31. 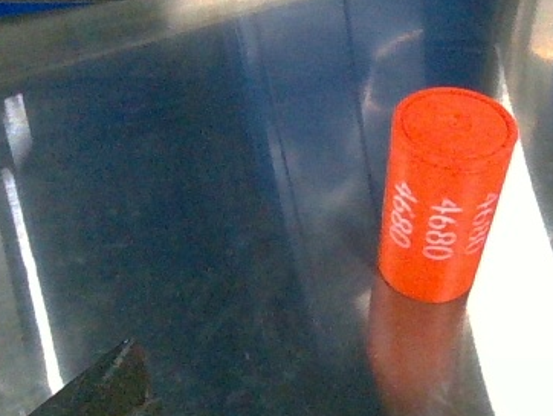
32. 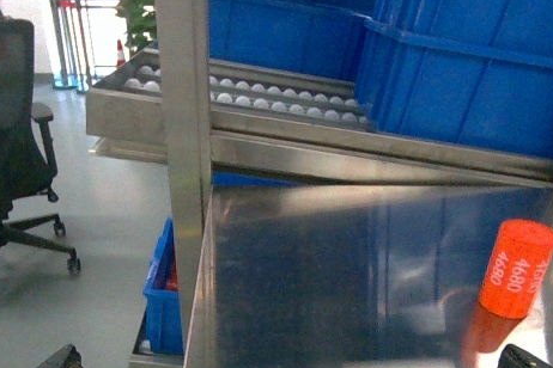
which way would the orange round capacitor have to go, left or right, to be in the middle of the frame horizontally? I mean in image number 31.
Left.
